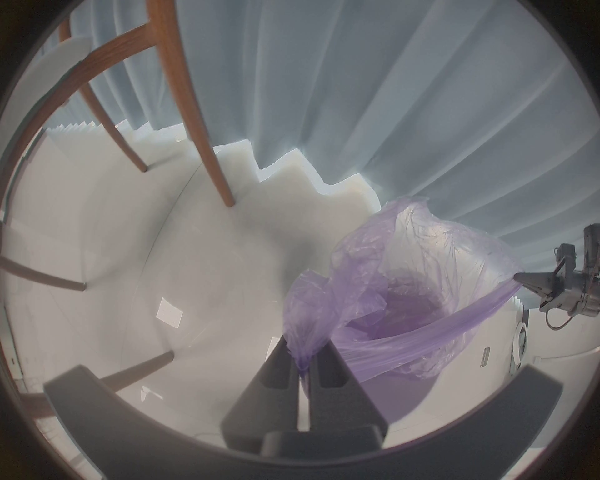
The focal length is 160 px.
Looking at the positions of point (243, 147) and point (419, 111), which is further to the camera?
point (243, 147)

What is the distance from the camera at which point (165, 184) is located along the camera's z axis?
37.5 centimetres

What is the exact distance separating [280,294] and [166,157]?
1.825ft

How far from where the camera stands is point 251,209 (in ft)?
1.346

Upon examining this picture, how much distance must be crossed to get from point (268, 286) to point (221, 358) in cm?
20.6

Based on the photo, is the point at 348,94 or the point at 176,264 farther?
the point at 176,264

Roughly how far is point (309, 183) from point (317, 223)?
5.07 inches

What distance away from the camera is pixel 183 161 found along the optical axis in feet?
1.331

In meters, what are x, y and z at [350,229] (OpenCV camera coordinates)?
(0.144, -0.032, 0.450)

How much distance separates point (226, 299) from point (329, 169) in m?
0.413

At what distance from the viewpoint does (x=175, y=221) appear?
1.174 ft

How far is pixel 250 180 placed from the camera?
43.3 cm

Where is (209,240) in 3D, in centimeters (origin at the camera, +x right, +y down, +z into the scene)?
(-21.9, 0.1, 36.6)

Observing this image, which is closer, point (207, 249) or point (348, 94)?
point (348, 94)

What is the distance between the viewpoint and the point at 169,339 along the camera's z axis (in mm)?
279

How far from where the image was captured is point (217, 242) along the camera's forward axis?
1.212ft

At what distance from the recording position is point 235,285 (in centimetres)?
35.2

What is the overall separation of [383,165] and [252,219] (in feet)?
1.263

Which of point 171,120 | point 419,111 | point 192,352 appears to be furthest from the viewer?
point 171,120

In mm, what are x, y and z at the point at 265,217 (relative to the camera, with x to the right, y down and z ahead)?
(-87, -58, 412)

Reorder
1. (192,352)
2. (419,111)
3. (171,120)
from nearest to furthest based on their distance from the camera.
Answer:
(419,111) < (192,352) < (171,120)

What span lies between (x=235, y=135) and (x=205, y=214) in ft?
0.813

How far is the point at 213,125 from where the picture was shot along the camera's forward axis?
33.8cm
